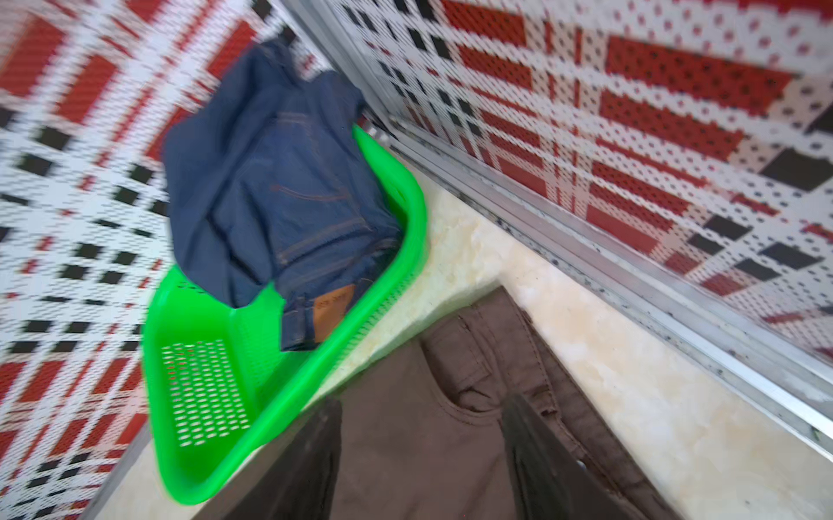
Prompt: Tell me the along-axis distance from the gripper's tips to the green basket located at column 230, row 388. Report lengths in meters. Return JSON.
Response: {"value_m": 0.207}

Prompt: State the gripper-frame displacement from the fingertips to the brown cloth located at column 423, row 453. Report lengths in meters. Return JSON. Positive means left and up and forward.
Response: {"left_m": -0.003, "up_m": -0.200, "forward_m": 0.111}

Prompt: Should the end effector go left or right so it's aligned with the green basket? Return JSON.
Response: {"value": "left"}

